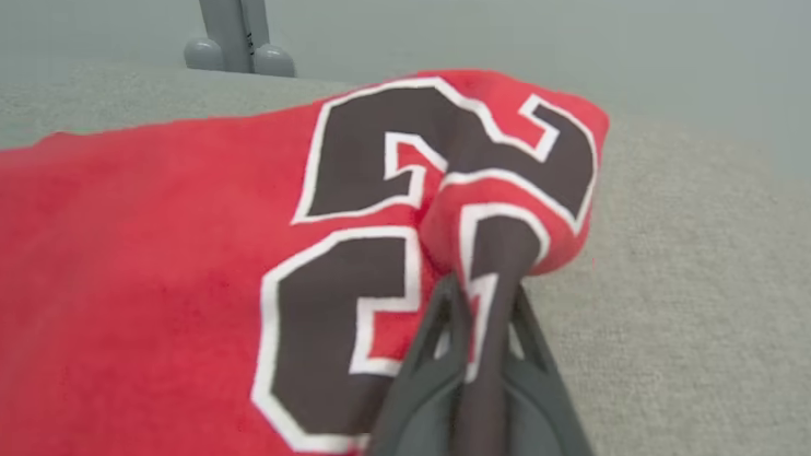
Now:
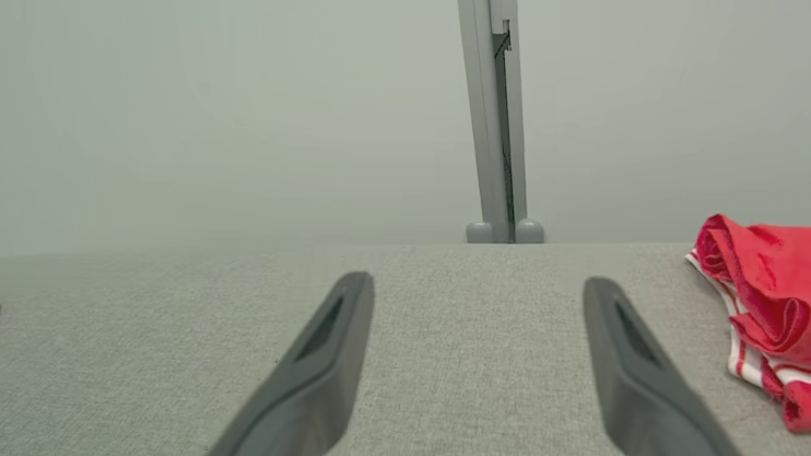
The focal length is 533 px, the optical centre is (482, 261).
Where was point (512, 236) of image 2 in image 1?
[250, 64]
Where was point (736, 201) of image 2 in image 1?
[530, 56]
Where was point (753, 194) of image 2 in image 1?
[551, 49]
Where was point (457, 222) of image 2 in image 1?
[173, 38]
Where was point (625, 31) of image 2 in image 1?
out of view
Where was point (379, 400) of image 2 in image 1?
out of view
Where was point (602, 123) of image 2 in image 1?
out of view
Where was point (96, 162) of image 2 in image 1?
out of view
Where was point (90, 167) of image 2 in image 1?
out of view
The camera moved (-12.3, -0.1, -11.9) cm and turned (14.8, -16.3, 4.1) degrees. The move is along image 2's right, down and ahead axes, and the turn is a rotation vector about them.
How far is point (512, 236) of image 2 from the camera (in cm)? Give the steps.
Same point in image 1: (250, 64)
Lens distortion: small
With the camera's turn undone = (250, 64) rotated by (-14.8, 16.3, -4.1) degrees = (415, 229)
Parallax in x = 415 − 512 = -97 px
Pixels from centre = 415 − 482 = -67 px
Depth = (focal length × move right − pixels from centre × move ahead) ÷ parallax = (533 × (-12.3) − (-67) × (-11.9)) ÷ (-97) = (-6555.9 − 797.3) ÷ (-97) = -7353.2 ÷ (-97) = 75.8 cm
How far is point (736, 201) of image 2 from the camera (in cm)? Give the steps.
Same point in image 1: (530, 56)
Lens distortion: small
With the camera's turn undone = (530, 56) rotated by (-14.8, 16.3, -4.1) degrees = (673, 187)
Parallax in x = 673 − 736 = -63 px
Pixels from centre = 673 − 482 = 191 px
Depth = (focal length × move right − pixels from centre × move ahead) ÷ parallax = (533 × (-12.3) − 191 × (-11.9)) ÷ (-63) = (-6555.9 − (-2272.9)) ÷ (-63) = -4283 ÷ (-63) = 68.0 cm
